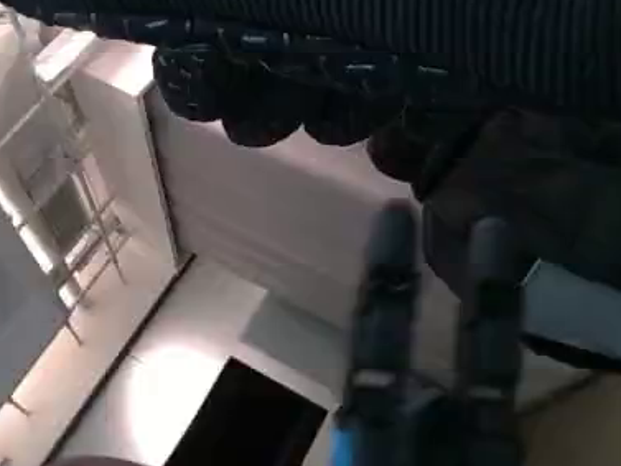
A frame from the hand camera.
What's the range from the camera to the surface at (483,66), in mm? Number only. 66
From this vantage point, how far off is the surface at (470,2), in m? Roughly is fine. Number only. 0.06
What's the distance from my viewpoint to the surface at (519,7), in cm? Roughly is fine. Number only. 6
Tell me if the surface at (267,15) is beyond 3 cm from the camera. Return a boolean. True
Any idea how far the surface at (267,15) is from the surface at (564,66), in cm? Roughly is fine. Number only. 3
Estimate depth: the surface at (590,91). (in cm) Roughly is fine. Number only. 6
